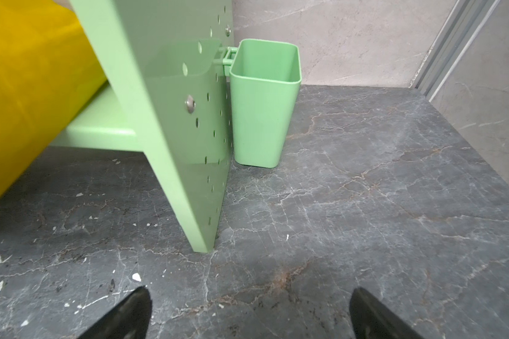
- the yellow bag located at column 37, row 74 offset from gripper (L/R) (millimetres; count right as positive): -81
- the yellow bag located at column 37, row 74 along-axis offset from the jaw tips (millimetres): 21
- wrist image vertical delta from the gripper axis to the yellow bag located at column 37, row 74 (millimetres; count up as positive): 86
